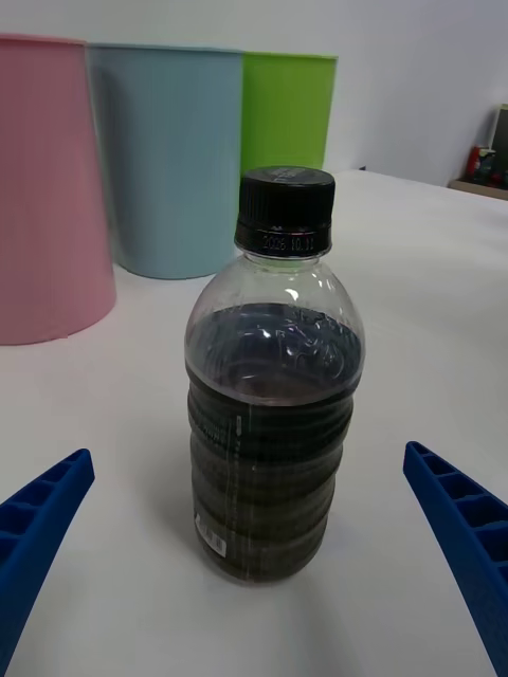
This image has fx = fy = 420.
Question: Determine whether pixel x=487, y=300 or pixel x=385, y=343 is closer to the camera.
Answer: Pixel x=385, y=343.

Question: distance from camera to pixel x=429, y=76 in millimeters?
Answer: 1071 millimeters.

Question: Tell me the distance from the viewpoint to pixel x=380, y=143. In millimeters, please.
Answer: 1041 millimeters.

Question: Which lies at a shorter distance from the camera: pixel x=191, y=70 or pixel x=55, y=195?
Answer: Pixel x=55, y=195.

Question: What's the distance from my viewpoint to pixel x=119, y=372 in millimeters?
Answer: 339 millimeters.

